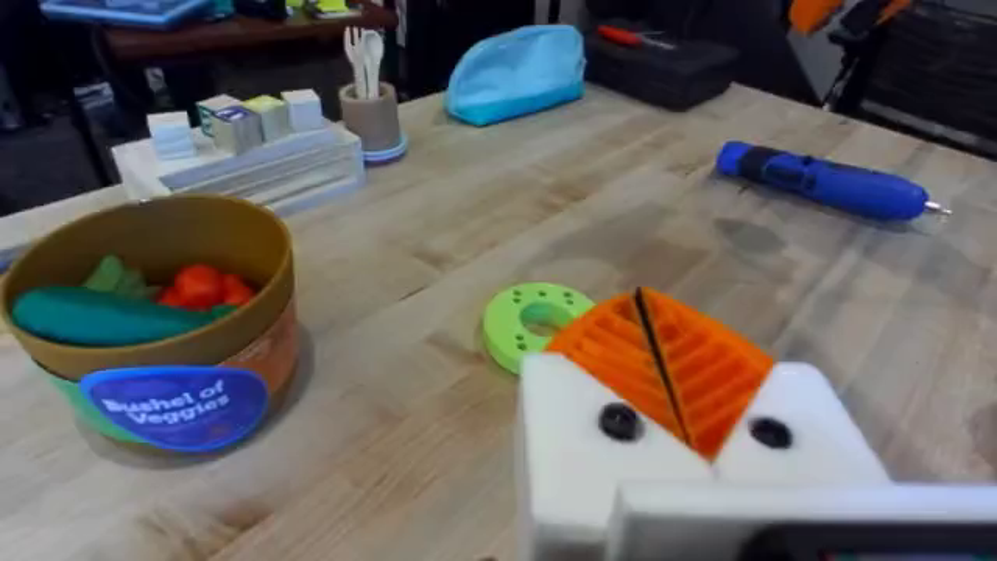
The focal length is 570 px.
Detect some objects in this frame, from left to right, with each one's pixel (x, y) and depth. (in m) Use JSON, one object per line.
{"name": "teal toy vegetable", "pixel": [72, 315], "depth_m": 0.256}
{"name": "green ring", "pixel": [80, 402], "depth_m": 0.277}
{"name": "brown cup", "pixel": [158, 237], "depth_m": 0.354}
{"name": "white box", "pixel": [170, 136], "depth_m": 0.470}
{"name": "red toy vegetable", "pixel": [200, 285], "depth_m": 0.334}
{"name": "white box", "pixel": [206, 108], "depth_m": 0.502}
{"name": "white box", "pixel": [236, 130], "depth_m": 0.488}
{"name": "red toy vegetable", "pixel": [237, 292], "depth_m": 0.350}
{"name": "white box", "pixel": [274, 114], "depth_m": 0.517}
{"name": "white box", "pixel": [304, 106], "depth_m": 0.534}
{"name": "white plastic fork", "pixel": [352, 36], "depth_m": 0.605}
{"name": "brown cup", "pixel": [376, 122], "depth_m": 0.589}
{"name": "green ring", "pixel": [507, 337], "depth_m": 0.387}
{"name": "light blue pouch", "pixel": [536, 67], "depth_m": 0.735}
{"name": "black tool case", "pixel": [686, 75], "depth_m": 0.761}
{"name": "blue electric screwdriver", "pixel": [868, 194], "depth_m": 0.569}

